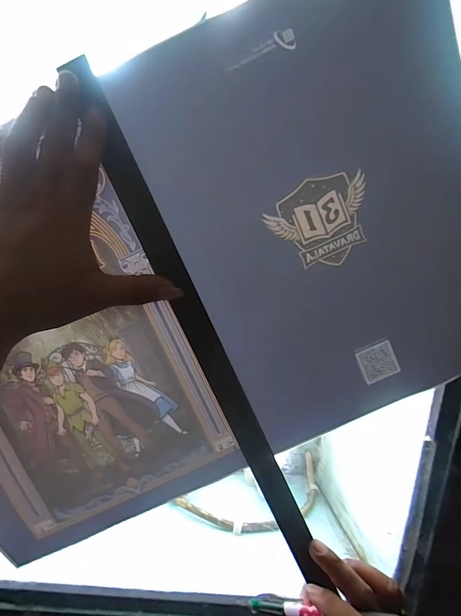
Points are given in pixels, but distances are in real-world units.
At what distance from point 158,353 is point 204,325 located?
0.142ft

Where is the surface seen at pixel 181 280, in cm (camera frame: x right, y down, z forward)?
(-3.9, -2.1, 25.7)

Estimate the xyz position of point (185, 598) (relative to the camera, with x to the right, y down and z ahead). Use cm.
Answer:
(-4.2, 26.9, 30.0)

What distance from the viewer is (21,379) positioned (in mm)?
249

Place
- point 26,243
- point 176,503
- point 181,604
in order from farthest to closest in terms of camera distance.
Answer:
point 176,503, point 181,604, point 26,243

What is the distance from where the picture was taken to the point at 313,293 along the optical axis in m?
0.41

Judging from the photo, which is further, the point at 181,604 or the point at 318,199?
the point at 181,604

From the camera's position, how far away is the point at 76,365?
254 millimetres

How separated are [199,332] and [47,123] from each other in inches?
7.11

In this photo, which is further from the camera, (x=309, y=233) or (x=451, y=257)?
(x=451, y=257)

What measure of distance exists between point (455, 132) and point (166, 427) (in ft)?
1.06

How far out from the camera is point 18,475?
0.838ft

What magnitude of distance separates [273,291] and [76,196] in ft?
0.85

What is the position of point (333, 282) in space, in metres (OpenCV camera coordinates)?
(0.115, -0.028, 0.394)

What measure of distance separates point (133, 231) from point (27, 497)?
0.770 feet

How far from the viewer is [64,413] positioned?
0.26 metres

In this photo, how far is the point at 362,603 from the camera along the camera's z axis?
0.881 ft

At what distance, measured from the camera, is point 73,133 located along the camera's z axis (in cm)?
22.5

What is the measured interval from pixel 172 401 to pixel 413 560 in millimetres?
266

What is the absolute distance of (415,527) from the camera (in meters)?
0.32

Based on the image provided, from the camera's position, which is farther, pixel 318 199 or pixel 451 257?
pixel 451 257

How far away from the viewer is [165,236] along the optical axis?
0.25 m

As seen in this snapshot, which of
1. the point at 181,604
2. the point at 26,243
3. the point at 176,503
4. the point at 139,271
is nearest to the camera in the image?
the point at 26,243
